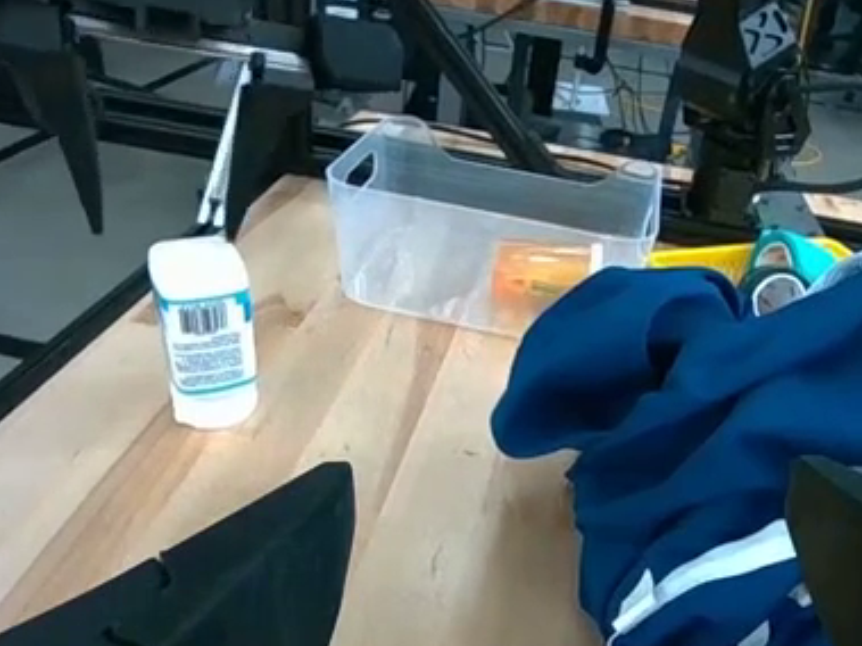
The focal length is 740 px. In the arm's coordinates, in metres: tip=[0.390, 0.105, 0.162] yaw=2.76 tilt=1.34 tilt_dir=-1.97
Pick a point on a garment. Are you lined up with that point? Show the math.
Garment: at (692, 392)
Where the gripper would land if lowered vertically: below the picture
Error right in the picture ≈ 0.045 m
Error up in the picture ≈ 0.101 m
Picture right, in the arm's axes = (cos(yaw), sin(yaw)) = (cos(2.76), sin(2.76)) = (-0.928, 0.372)
Picture up, in the arm's axes = (-sin(yaw), cos(yaw)) = (-0.372, -0.928)
Move = error right × picture right + error up × picture up = 0.045 × (-0.928, 0.372) + 0.101 × (-0.372, -0.928) = (-0.079, -0.077) m
Target = tip + move = (0.390, 0.105) + (-0.079, -0.077) = (0.311, 0.028) m
Length of the move = √((-0.079)² + (-0.077)²) = 0.110 m
Lined up (within 0.02 m)? 0.110 ≥ 0.02, so no
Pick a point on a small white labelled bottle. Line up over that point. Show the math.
Small white labelled bottle: at (196, 267)
Where the gripper would land if lowered vertically: below the picture
Error right in the picture ≈ -0.147 m
Error up in the picture ≈ 0.215 m
Picture right, in the arm's axes = (cos(yaw), sin(yaw)) = (cos(2.76), sin(2.76)) = (-0.928, 0.372)
Picture up, in the arm's axes = (-sin(yaw), cos(yaw)) = (-0.372, -0.928)
Move = error right × picture right + error up × picture up = -0.147 × (-0.928, 0.372) + 0.215 × (-0.372, -0.928) = (0.056, -0.254) m
Target = tip + move = (0.390, 0.105) + (0.056, -0.254) = (0.446, -0.149) m
Length of the move = √(0.056² + (-0.254)²) = 0.260 m
Lined up before the move (within 0.02 m)? 0.260 ≥ 0.02, so no
